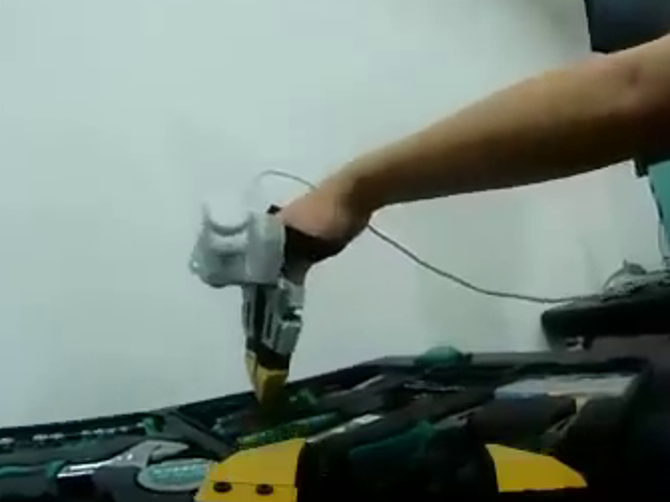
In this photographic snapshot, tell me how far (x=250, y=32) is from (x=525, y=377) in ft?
2.546

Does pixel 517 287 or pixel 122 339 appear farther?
pixel 517 287

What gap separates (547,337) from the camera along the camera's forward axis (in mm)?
1309

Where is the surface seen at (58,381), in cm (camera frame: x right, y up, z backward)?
(-38.9, -17.4, -47.4)

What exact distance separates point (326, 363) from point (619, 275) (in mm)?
1227

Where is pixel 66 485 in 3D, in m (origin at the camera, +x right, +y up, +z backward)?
(-0.163, -0.132, -0.182)

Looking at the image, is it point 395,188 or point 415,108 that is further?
point 415,108

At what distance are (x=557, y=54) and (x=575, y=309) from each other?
142.9 cm

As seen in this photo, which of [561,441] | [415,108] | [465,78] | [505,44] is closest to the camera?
[561,441]

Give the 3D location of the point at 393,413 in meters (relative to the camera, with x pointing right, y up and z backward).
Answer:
(0.045, -0.131, -0.320)

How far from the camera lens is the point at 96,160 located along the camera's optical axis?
22.09 inches

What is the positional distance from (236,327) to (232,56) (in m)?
0.495

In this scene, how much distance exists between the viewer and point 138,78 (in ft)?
2.012

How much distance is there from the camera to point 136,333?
0.563 m

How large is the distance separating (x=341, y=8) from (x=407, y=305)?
2.416ft

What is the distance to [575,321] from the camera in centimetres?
122.3

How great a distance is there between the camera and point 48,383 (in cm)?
46.4

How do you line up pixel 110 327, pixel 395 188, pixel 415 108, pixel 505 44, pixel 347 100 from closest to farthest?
1. pixel 395 188
2. pixel 110 327
3. pixel 347 100
4. pixel 415 108
5. pixel 505 44

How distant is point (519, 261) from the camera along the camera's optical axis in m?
1.227

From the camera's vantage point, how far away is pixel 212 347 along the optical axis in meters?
0.631

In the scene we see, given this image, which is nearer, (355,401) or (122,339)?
(355,401)

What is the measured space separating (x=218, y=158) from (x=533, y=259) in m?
1.050

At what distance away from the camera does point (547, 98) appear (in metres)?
0.266
